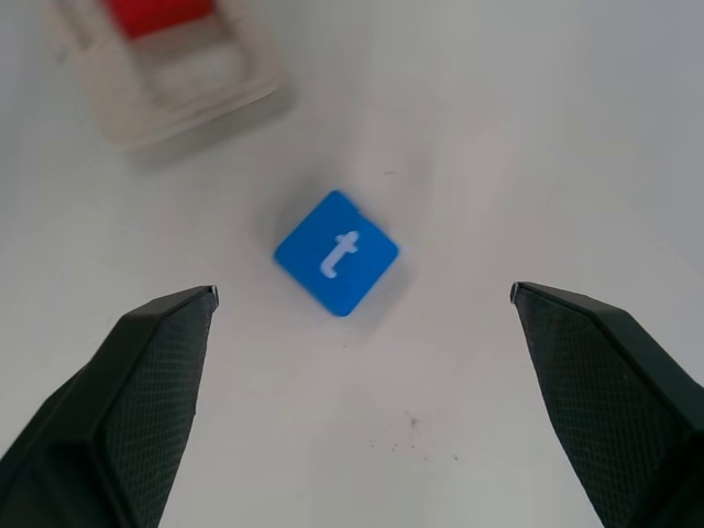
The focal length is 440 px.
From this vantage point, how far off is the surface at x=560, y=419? Seen from the camera, the surface at x=560, y=419 lies at a depth of 8.2 centimeters.
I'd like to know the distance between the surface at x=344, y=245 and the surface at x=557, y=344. Taking depth into account, the surface at x=344, y=245 and the surface at x=557, y=344 are 9.2 centimeters apart.
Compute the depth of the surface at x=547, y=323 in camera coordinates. The camera sees the surface at x=547, y=323 at a depth of 8.9 centimeters.
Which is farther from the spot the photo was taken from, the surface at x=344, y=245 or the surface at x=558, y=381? Of the surface at x=344, y=245 and the surface at x=558, y=381, the camera is farther from the surface at x=344, y=245.
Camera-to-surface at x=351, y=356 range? Measured from the camera, the surface at x=351, y=356 is 16.5 centimeters away.
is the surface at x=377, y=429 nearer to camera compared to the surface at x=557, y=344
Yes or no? no
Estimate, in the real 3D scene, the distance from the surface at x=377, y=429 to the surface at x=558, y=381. distance from the surface at x=377, y=429 to the surface at x=558, y=381 is roughly 9.4 centimeters
